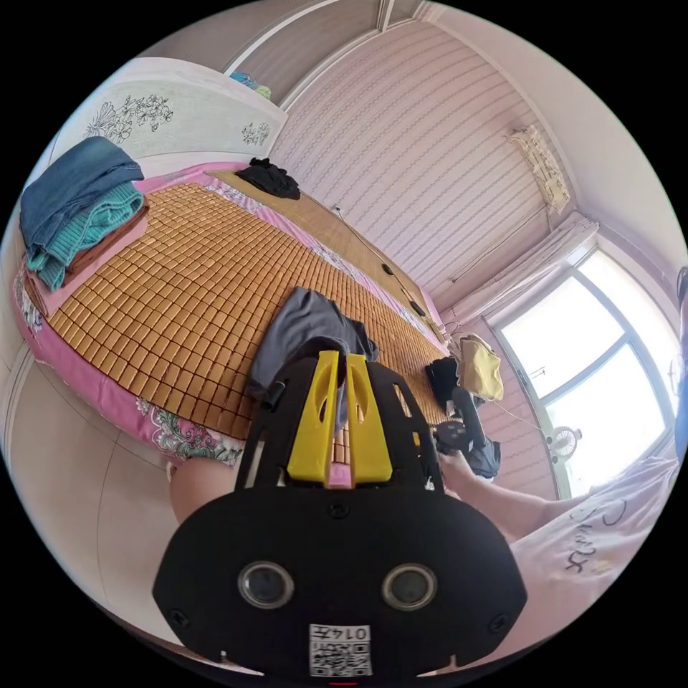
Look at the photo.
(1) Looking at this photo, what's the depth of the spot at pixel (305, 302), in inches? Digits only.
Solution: 24.9
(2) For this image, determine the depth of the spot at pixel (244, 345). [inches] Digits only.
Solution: 16.5
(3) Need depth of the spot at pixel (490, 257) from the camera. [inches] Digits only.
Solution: 77.5
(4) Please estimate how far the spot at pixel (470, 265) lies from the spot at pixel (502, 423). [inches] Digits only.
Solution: 72.2
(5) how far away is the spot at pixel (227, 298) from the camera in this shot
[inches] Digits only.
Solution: 17.7
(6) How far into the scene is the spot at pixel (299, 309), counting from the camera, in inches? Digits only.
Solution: 23.5
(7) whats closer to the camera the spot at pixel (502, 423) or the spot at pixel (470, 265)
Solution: spot at pixel (502, 423)
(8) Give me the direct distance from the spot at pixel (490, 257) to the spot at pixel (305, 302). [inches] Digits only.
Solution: 99.5
